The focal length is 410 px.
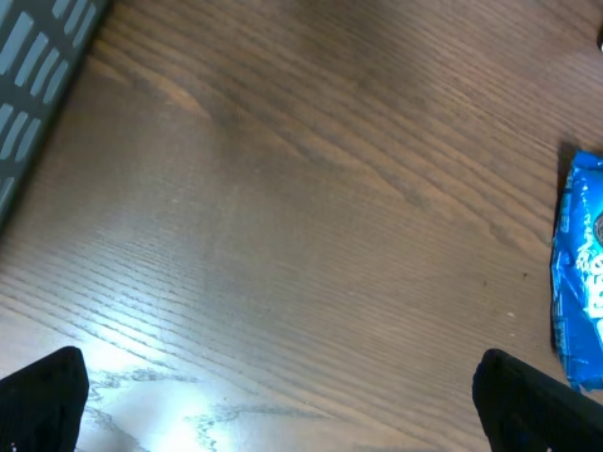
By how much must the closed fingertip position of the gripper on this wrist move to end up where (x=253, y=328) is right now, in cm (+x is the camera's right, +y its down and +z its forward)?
(-3.0, 4.3, 20.9)

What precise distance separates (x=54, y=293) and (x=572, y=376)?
424 millimetres

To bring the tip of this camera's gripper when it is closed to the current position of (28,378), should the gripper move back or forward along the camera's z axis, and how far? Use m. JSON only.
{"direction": "back", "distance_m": 0.020}

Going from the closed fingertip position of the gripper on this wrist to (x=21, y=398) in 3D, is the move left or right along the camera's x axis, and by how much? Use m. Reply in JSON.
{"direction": "left", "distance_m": 0.046}

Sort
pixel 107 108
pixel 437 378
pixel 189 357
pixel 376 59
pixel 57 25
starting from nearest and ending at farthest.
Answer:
1. pixel 57 25
2. pixel 107 108
3. pixel 189 357
4. pixel 376 59
5. pixel 437 378

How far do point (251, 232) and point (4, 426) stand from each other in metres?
0.23

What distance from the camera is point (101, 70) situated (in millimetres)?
268

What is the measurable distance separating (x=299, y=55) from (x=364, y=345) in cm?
22.8

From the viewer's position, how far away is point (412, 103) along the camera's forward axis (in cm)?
32.5

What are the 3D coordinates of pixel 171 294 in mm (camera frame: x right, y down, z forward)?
(-94, 49, 288)

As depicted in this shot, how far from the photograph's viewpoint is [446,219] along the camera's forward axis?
13.32 inches

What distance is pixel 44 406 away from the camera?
0.261ft

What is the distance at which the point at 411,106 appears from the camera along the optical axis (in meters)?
0.33

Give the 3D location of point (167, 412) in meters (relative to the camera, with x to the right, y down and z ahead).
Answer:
(-0.098, 0.137, 0.292)

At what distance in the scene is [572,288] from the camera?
13.87 inches

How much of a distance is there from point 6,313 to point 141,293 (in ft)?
0.29

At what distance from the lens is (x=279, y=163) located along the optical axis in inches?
11.88

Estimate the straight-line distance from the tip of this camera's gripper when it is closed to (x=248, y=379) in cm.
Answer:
22.8

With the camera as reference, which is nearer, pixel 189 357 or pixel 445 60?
pixel 189 357

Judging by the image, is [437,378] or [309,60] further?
[437,378]

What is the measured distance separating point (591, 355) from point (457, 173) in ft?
0.63

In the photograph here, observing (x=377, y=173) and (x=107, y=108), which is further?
(x=377, y=173)

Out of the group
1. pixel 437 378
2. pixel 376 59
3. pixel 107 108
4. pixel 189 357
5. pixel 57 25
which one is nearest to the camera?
pixel 57 25

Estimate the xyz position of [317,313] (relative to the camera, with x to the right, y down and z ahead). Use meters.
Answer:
(0.012, 0.067, 0.316)

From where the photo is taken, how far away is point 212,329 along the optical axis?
29.6 cm

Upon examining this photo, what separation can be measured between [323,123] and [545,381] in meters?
0.25

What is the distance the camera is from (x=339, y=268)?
0.32 metres
